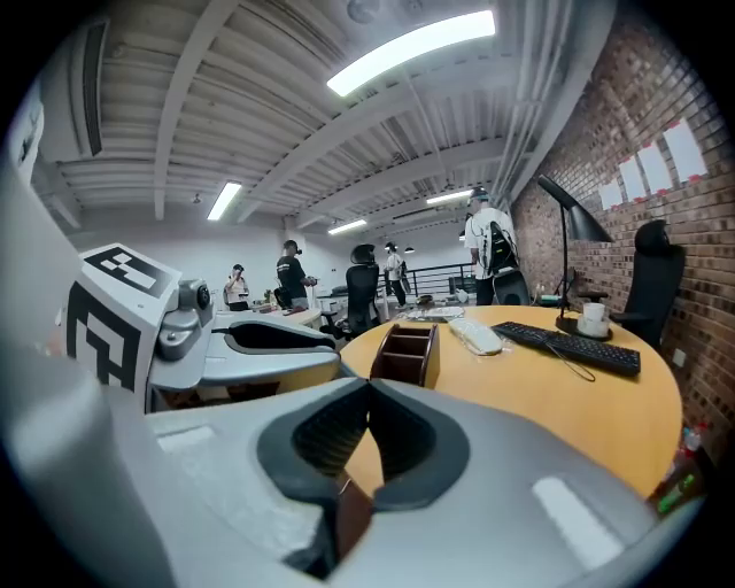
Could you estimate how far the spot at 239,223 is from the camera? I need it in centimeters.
326.5 cm.
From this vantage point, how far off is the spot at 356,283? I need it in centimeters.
152.3 cm.
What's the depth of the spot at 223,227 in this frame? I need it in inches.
117.0 in.
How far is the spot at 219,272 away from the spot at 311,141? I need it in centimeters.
305.0 cm.
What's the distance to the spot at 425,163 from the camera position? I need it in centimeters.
264.5 cm.
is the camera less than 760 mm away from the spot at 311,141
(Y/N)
N.
